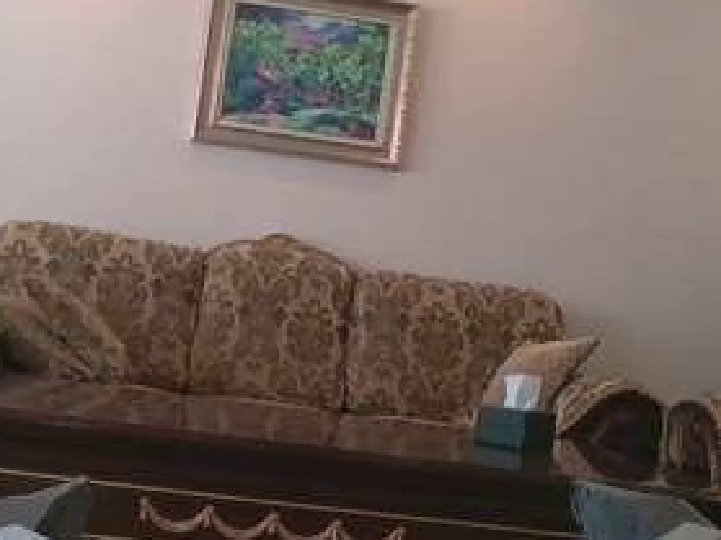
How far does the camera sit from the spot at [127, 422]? approx. 1.67 m
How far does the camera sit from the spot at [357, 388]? approx. 3.52 m
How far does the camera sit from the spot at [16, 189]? approx. 3.72 m
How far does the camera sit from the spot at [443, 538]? approx. 1.77 m
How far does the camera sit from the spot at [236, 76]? approx. 3.86 m
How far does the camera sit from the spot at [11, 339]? approx. 2.89 m
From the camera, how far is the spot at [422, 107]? approx. 3.97 m
